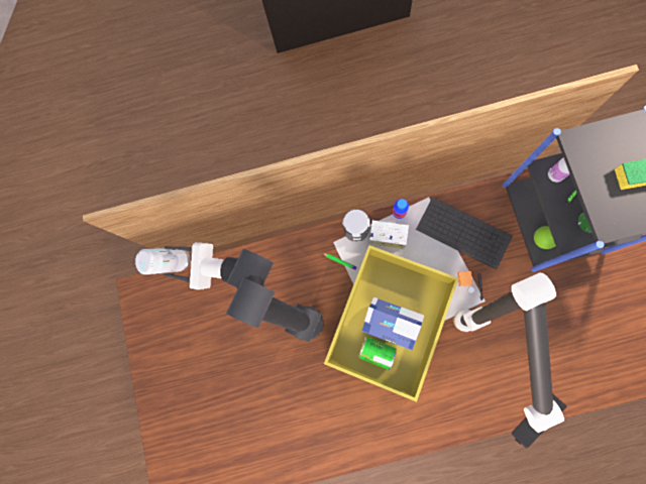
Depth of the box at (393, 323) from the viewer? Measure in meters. I'd say 1.42 m.
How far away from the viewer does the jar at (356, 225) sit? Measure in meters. That's 1.51 m.
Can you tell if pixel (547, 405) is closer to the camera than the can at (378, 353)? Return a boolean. true
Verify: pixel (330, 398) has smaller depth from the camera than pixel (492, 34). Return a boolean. true
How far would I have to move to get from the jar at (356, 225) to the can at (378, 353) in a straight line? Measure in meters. Roughly 0.41 m.
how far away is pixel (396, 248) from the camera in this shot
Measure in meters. About 1.62 m from the camera.
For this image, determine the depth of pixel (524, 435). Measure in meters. Roughly 1.14 m.
